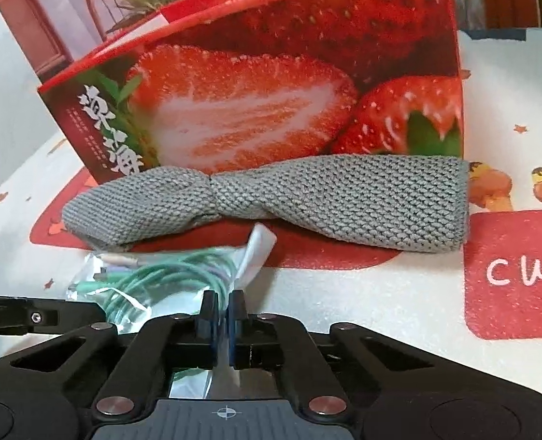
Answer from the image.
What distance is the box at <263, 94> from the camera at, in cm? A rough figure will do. 21 cm.
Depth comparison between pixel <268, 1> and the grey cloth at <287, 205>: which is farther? The grey cloth at <287, 205>.
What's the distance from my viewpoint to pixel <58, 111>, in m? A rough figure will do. 0.26 m.
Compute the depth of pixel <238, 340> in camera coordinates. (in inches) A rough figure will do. 4 in.
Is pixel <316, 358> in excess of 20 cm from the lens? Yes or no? No.
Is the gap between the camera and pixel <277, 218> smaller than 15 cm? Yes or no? No.
